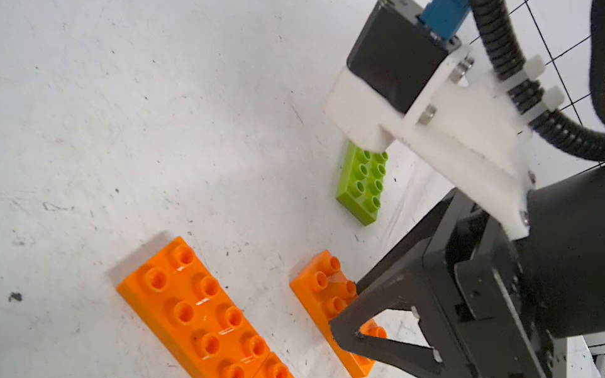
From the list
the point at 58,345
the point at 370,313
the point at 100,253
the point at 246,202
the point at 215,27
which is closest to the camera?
the point at 58,345

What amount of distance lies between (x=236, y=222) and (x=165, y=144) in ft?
0.159

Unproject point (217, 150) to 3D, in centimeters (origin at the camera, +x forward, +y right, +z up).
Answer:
(22.6, -4.4, 1.8)

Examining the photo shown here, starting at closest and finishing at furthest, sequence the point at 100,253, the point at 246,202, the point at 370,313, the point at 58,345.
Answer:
the point at 58,345 < the point at 100,253 < the point at 370,313 < the point at 246,202

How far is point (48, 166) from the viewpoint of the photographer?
0.533 ft

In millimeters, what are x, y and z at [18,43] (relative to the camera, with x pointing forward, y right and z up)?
(177, -112, 52)

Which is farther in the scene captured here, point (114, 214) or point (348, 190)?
point (348, 190)

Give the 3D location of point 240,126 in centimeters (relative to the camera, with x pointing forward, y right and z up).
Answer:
(24.7, -3.5, 3.2)

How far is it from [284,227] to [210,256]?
2.13 inches

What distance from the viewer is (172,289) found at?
16.4cm

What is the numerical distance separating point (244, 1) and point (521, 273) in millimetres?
236

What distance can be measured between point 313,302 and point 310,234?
43 millimetres

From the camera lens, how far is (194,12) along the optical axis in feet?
0.854

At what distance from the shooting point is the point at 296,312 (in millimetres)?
216

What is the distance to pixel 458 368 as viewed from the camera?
164mm

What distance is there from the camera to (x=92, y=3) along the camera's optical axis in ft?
0.693

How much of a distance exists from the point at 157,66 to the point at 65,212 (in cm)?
9.2

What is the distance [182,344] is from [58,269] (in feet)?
0.167

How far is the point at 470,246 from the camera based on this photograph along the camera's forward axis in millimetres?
166

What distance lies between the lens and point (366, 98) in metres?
0.164

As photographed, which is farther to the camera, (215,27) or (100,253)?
(215,27)

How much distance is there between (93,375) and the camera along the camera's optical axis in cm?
14.0

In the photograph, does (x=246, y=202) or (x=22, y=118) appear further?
(x=246, y=202)
